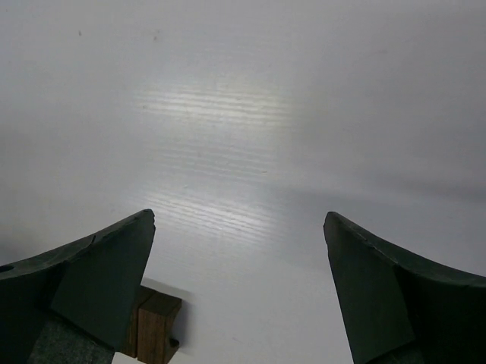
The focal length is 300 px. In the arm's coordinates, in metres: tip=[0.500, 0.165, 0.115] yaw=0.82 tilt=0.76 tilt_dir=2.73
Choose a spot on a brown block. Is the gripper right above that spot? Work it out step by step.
Brown block: pixel (156, 326)
Where the gripper would land: (279, 183)
Offset right in the picture ≈ -0.106 m
Offset up in the picture ≈ -0.132 m
Picture right, in the arm's axes = (cos(yaw), sin(yaw)) = (cos(0.82), sin(0.82)) = (0.682, 0.731)
Picture up, in the arm's axes = (-sin(yaw), cos(yaw)) = (-0.731, 0.682)
Move = offset right × picture right + offset up × picture up = -0.106 × (0.682, 0.731) + (-0.132) × (-0.731, 0.682) = (0.024, -0.168) m
New position = tip + move = (0.500, 0.165) + (0.024, -0.168) = (0.524, -0.003) m
Length of the move = √(0.024² + (-0.168)²) = 0.170 m
Lined up (within 0.02 m)? 0.170 ≥ 0.02, so no
